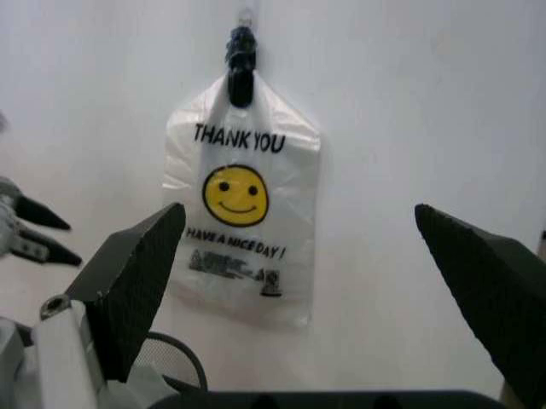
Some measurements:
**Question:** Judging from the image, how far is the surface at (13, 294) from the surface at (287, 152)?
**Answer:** 804 millimeters

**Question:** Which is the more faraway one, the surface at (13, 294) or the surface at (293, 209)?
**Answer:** the surface at (13, 294)

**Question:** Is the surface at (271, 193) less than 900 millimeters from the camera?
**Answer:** yes

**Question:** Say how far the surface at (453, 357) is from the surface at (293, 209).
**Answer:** 353 millimeters

